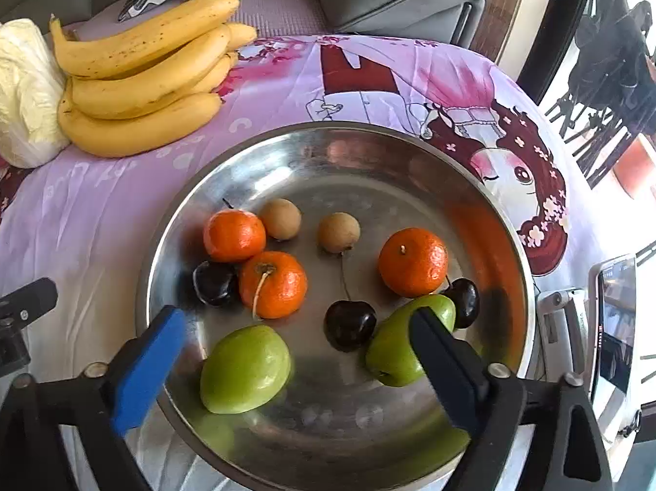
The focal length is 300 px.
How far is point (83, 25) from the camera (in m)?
0.52
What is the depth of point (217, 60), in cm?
23.9
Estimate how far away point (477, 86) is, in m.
0.28
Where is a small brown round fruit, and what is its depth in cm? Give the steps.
Pixel: (338, 228)
Endpoints: (318, 240), (359, 224)
Size in the image = sqrt((359 - 318)**2 + (240 - 224)**2) = 44 px
True size ~ 2.7 cm
Depth = focal length * true size / size in the image = 300 * 2.7 / 44 = 18.4 cm
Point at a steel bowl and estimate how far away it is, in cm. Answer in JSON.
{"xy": [338, 438], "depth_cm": 13.4}
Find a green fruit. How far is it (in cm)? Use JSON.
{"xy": [246, 368], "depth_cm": 12.9}
